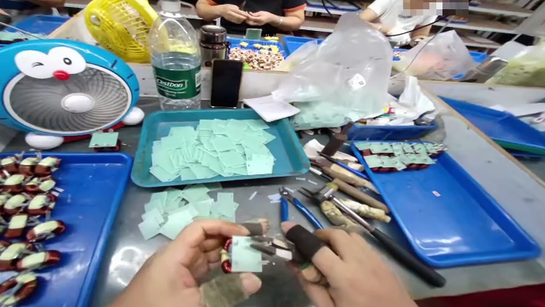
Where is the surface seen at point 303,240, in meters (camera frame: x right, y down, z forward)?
(0.029, 0.114, 0.269)

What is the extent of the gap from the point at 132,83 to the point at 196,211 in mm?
347

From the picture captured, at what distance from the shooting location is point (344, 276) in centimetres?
25.0

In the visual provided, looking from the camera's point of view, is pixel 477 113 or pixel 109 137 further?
pixel 477 113

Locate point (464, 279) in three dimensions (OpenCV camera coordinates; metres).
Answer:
(0.312, 0.269, 0.480)

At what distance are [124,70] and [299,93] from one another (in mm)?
356

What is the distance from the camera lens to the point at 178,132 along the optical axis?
529mm

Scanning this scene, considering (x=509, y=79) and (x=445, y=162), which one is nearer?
(x=445, y=162)

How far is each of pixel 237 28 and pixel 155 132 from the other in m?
1.42

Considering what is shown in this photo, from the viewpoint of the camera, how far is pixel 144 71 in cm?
53.9

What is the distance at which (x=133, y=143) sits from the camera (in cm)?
51.7

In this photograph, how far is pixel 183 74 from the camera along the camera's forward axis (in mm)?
478

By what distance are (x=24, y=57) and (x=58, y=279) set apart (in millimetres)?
416

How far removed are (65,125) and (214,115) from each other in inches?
11.98

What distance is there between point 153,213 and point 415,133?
2.208ft

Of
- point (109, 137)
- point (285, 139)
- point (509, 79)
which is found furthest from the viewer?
point (509, 79)

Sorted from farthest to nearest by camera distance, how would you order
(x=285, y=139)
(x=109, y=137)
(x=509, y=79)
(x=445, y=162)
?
(x=509, y=79) > (x=445, y=162) > (x=285, y=139) > (x=109, y=137)

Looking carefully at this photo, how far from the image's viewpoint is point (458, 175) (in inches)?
25.46

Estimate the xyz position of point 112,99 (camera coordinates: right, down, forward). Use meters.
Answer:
(-0.308, -0.137, 0.423)

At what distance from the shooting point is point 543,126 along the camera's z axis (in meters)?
0.89

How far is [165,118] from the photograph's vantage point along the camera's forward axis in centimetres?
55.7

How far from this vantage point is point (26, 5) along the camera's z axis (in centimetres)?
82.0

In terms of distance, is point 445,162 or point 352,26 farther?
point 445,162
